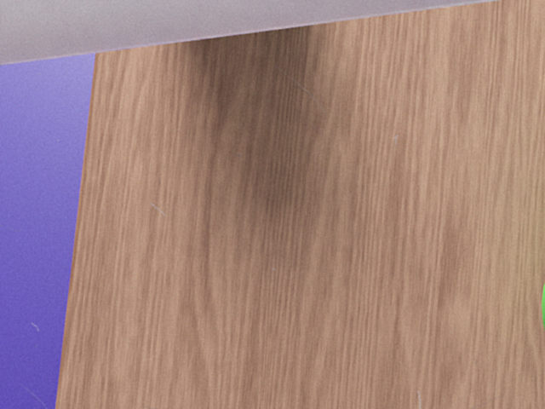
Give me the range from the camera to the spot at column 424, row 8.
Answer:
458 millimetres
Is the spot at column 406, row 149 nearer to the camera than the spot at column 105, row 40, or the other way round?
Answer:
The spot at column 105, row 40
Compared to the spot at column 120, row 36, how much farther from the lens is the spot at column 281, row 247?
Answer:
636 millimetres
Between the spot at column 40, row 43 and the spot at column 382, row 220, what's closest to the camera?
Answer:
The spot at column 40, row 43
Calculate the distance from the spot at column 382, row 220 to the spot at column 40, row 43.
Answer:
649 millimetres
What's the straight distance from the spot at column 424, row 8 over to the spot at column 105, row 40?
Answer:
69 millimetres
If you stretched a string from the spot at column 406, row 149 straight to the spot at column 281, row 247, how long would it be?
Answer:
83 millimetres
